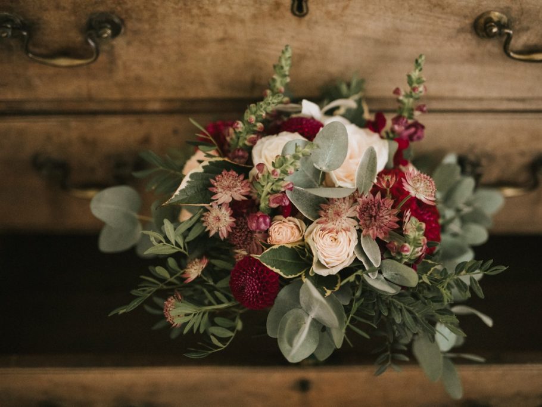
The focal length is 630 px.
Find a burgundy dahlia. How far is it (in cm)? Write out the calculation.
Pixel: (254, 283)
Opposite edges: (237, 261), (271, 305)
Apparent size = √((271 - 237)² + (305 - 261)²) = 56 px
True size ≈ 4.9 cm
Depth = focal length × true size / apparent size = 630 × 4.9 / 56 = 55.1 cm
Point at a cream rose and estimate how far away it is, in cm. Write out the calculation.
Pixel: (357, 154)
Opposite edges: (334, 185), (376, 133)
Apparent size = √((376 - 334)² + (185 - 133)²) = 67 px
True size ≈ 6.4 cm
Depth = focal length × true size / apparent size = 630 × 6.4 / 67 = 60.2 cm
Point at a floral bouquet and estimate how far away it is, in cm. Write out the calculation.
Pixel: (310, 232)
Opposite edges: (91, 205), (502, 269)
Apparent size = √((502 - 91)² + (269 - 205)²) = 416 px
True size ≈ 38.9 cm
Depth = focal length × true size / apparent size = 630 × 38.9 / 416 = 58.9 cm
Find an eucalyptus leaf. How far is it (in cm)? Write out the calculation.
Pixel: (283, 306)
Opposite edges: (267, 334), (298, 280)
Apparent size = √((298 - 267)² + (334 - 280)²) = 62 px
True size ≈ 5.6 cm
Depth = focal length × true size / apparent size = 630 × 5.6 / 62 = 56.9 cm
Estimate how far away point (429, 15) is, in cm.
67.3
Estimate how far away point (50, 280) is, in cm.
80.0
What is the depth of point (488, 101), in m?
0.737
